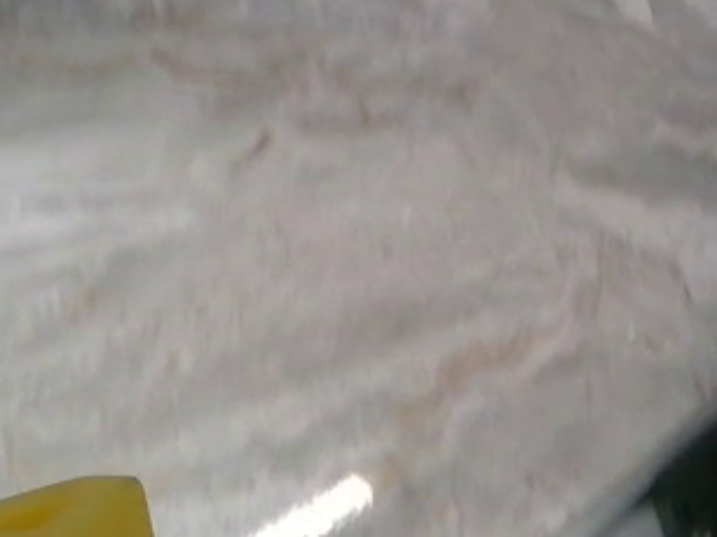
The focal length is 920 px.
Pixel [48, 22] and pixel [568, 362]: which of them is farther from the lens?
pixel [568, 362]

I want to know how far pixel [617, 3] is from the camera.
approx. 453 mm

Could you figure out which of pixel [596, 371] and pixel [190, 409] is farther away?
pixel [596, 371]

How far does the camera sit from pixel [247, 273]?
approx. 334 mm

how far away is pixel [617, 3] from pixel [247, 273]
approx. 250 mm

depth from camera for pixel [575, 104]
approx. 430 mm

